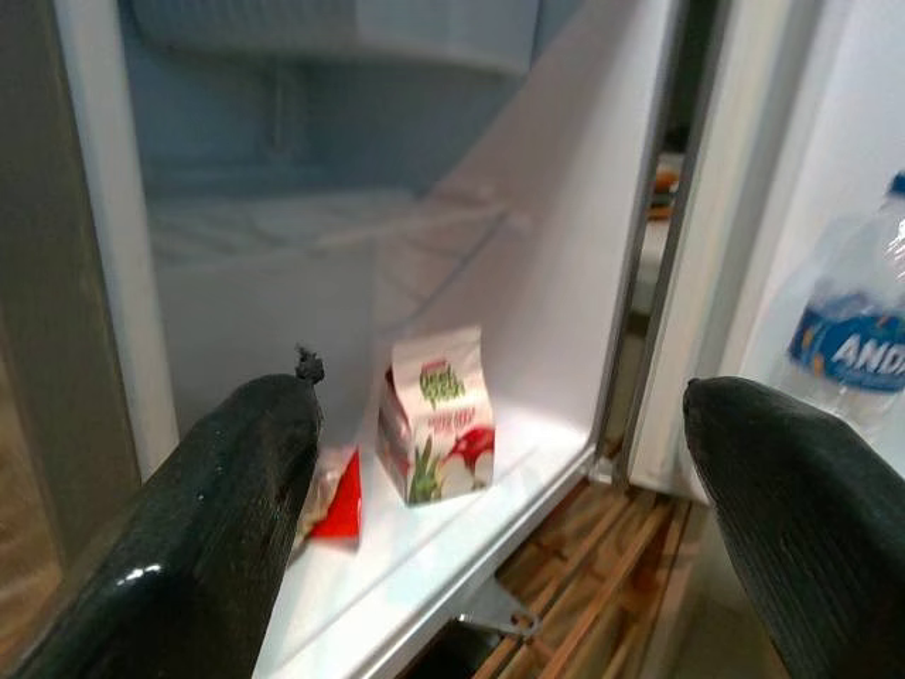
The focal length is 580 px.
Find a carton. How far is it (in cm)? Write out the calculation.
Position in the image: (439, 413)
Edges: (421, 339), (444, 498)
Size in the image = √((444 − 421)² + (498 − 339)²) = 161 px
Real size ≈ 11.5 cm
Depth = focal length × real size ÷ size in the image = 580 × 11.5 ÷ 161 = 41.4 cm
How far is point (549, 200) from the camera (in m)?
0.471
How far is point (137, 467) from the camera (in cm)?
15.7
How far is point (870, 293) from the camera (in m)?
0.322
